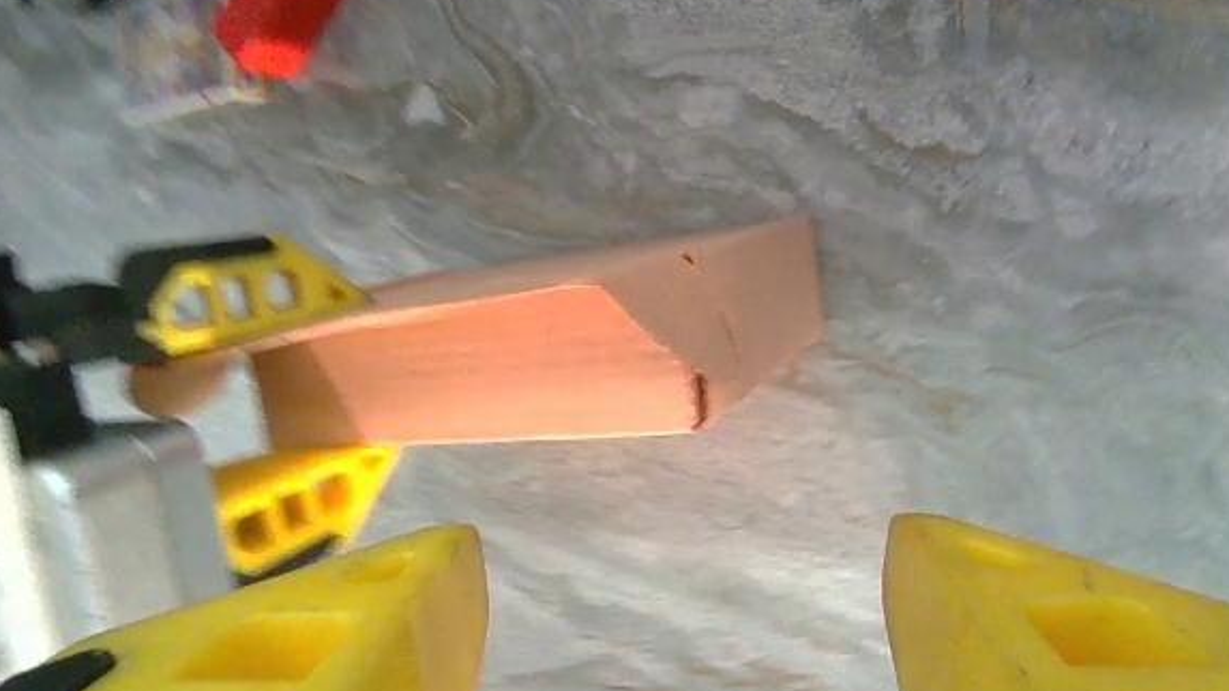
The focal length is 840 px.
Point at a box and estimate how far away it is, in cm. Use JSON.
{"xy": [569, 340], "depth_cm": 19.6}
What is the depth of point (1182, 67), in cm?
23.4
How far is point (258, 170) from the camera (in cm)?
40.6
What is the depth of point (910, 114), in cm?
26.7
